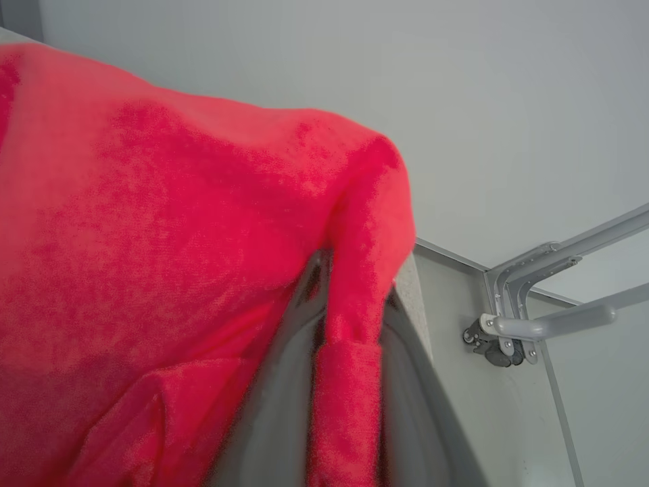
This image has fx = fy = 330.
Which of the two, the spot at x=498, y=177 or the spot at x=105, y=26, is further from the camera?
The spot at x=498, y=177, by depth.
Depth reading at the spot at x=589, y=63? I need it in centimetres.
Roughly 42.9 centimeters from the viewpoint.
How far is the spot at x=105, y=26 away from the spot at x=455, y=140? I need it in centimetres.
That's roughly 52.4 centimeters.
Tell me the distance between the spot at x=570, y=31 and the spot at x=495, y=141. I need it in centimetres.
I get 18.4 centimeters.
